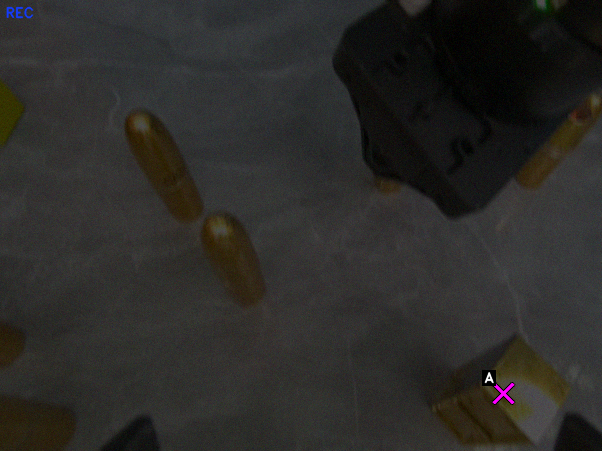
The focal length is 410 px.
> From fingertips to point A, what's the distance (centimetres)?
The fingertips are 5.9 centimeters from point A.
